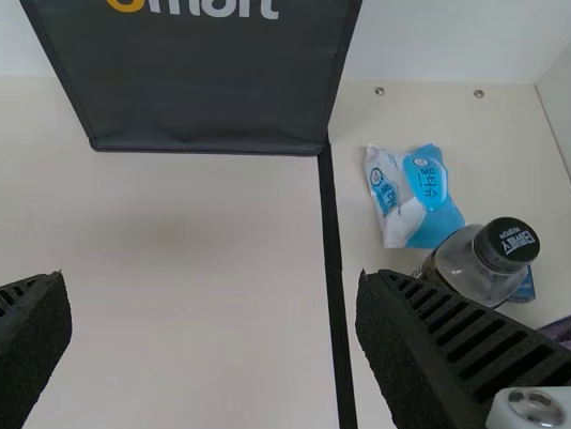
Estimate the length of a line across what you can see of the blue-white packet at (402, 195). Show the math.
Real size: about 7.9 cm
Edges: (374, 203), (447, 185)
Apparent size = sqrt((447 - 374)^2 + (203 - 185)^2) = 75 px
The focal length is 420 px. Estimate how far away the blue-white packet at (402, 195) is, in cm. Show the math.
Depth = focal length * real size / apparent size = 420 * 7.9 / 75 = 44.2 cm
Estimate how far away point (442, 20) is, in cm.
51.3
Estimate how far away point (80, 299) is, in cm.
45.5
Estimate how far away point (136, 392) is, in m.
0.416
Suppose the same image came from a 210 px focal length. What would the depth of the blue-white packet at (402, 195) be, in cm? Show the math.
Depth = focal length * real size / apparent size = 210 * 7.9 / 75 = 22.1 cm
